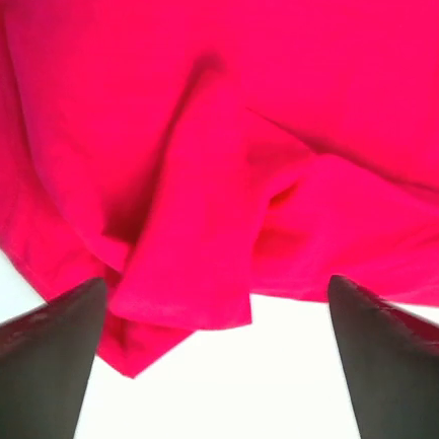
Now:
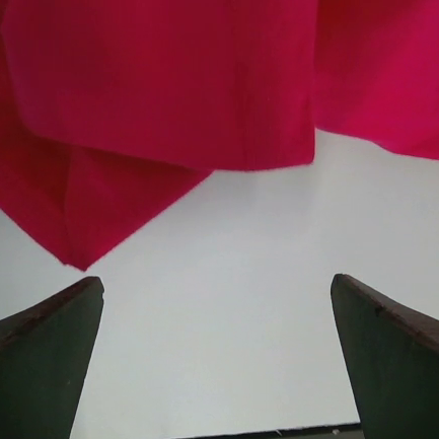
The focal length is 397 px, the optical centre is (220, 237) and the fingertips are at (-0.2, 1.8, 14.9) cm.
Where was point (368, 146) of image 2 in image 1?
[285, 299]
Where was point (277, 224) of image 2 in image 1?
[236, 346]
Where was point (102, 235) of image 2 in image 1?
[145, 362]
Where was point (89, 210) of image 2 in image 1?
[138, 350]
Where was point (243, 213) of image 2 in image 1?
[216, 343]
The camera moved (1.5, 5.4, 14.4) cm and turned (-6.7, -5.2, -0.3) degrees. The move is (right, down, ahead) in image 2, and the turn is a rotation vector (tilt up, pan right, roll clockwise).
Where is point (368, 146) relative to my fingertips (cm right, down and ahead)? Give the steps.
Same point in image 1: (285, 299)
Lens distortion: small
With the camera's turn undone = (285, 299) rotated by (6.7, 5.2, 0.3) degrees = (322, 253)
Disparity in y = 253 - 146 = 107 px
Pixels from centre = 253 - 237 = 16 px
Depth = (focal length * move down - pixels from centre * move ahead) / disparity = (397 * 5.4 - 16 * 14.4) / 107 = (2143.8 - 230.4) / 107 = 1913.4 / 107 = 17.9 cm
Right of the camera = (x - centre x) * depth / focal length = (368 - 220) * 17.9 / 397 = 6.7 cm
Down from the camera = (y - centre y) * depth / focal length = (146 - 237) * 17.9 / 397 = -4.1 cm
Offset = (right, down, depth) - fingertips = (6.7, -4.1, 17.9) - (-0.2, 1.8, 14.9) = (6.9, -5.9, 3.0) cm
Between the fingers? no
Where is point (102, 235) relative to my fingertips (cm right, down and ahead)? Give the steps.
Same point in image 1: (145, 362)
Lens distortion: small
With the camera's turn undone = (145, 362) rotated by (6.7, 5.2, 0.3) degrees = (183, 311)
Disparity in x = 183 - 102 = 81 px
Pixels from centre = 183 - 220 = -37 px
Depth = (focal length * move right - pixels from centre * move ahead) / disparity = (397 * 1.5 - (-37) * 14.4) / 81 = (595.5 - (-532.8)) / 81 = 1128.3 / 81 = 13.9 cm
Right of the camera = (x - centre x) * depth / focal length = (102 - 220) * 13.9 / 397 = -4.1 cm
Down from the camera = (y - centre y) * depth / focal length = (235 - 237) * 13.9 / 397 = -0.1 cm
Offset = (right, down, depth) - fingertips = (-4.1, -0.1, 13.9) - (-0.2, 1.8, 14.9) = (-3.9, -1.9, -1.0) cm
Between the fingers? no
